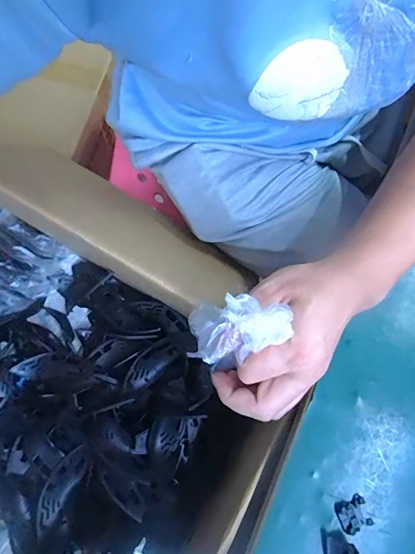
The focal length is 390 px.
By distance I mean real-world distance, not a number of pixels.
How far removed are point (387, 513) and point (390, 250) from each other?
211mm

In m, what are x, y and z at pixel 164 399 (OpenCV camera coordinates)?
(-0.050, 0.143, 0.459)

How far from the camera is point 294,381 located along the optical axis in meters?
0.285

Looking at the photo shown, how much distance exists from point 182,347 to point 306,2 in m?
0.352

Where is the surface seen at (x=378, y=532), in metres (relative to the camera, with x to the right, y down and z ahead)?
(0.135, 0.201, 0.308)

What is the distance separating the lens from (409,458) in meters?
0.326

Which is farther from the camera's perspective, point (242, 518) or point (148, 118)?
point (148, 118)

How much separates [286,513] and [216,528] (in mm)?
113

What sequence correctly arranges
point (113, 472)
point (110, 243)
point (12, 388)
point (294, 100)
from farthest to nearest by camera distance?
point (12, 388), point (113, 472), point (110, 243), point (294, 100)

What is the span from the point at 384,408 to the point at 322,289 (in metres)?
0.130

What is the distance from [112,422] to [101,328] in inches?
4.45

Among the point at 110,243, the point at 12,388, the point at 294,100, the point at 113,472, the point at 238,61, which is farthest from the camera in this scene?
the point at 12,388

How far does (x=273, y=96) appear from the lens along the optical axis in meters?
0.302

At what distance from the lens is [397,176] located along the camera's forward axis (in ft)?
1.124

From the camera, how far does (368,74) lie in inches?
12.17

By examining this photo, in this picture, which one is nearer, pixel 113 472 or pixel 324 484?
pixel 324 484

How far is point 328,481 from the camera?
32.3 cm

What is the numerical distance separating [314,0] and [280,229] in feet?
0.713

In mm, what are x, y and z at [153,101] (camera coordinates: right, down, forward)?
(-58, -191, 426)

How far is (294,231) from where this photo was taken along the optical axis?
428 mm

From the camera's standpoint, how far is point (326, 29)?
278 mm

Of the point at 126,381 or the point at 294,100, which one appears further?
the point at 126,381

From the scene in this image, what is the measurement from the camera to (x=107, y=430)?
0.450 meters
